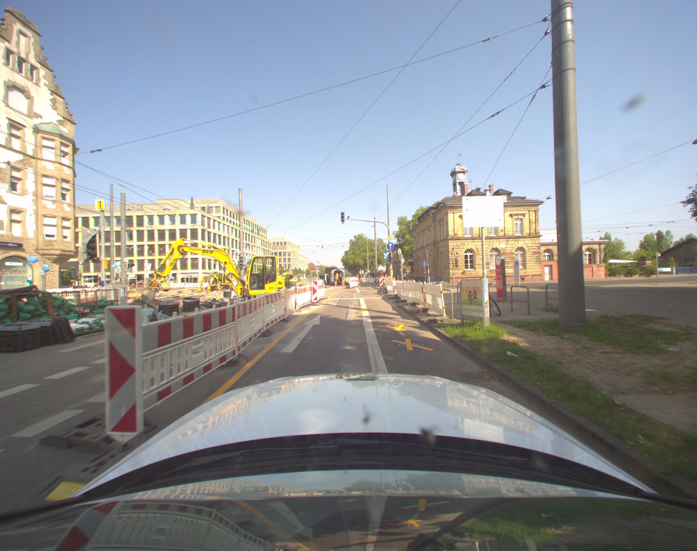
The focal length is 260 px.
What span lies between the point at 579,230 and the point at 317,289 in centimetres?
1063

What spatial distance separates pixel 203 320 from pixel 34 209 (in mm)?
33164

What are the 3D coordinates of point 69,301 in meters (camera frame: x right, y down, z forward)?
(-9.05, 0.87, 8.32)

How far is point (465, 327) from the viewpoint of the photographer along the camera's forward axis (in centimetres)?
617

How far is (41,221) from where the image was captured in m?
23.4

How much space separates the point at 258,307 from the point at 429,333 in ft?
14.3

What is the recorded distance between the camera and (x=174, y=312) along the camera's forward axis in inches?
419

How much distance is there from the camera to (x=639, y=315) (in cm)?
635

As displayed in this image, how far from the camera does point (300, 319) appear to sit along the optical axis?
9.01 meters

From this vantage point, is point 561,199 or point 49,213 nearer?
point 561,199

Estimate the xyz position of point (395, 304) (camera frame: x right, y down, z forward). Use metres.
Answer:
(2.11, 1.50, 12.96)

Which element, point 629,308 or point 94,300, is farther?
point 94,300

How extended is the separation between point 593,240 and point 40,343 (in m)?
54.7

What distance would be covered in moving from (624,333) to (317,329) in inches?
264

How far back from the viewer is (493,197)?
6.43m

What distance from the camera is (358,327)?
744 cm

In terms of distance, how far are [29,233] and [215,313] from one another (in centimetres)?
3237

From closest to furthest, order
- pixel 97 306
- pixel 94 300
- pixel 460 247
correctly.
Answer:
pixel 97 306 → pixel 94 300 → pixel 460 247

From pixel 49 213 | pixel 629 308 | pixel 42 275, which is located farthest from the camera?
pixel 49 213

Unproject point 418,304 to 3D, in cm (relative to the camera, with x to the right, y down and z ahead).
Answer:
(297, 137, 1185)

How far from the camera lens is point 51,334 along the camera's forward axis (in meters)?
5.98

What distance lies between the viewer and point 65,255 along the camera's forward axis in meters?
24.8
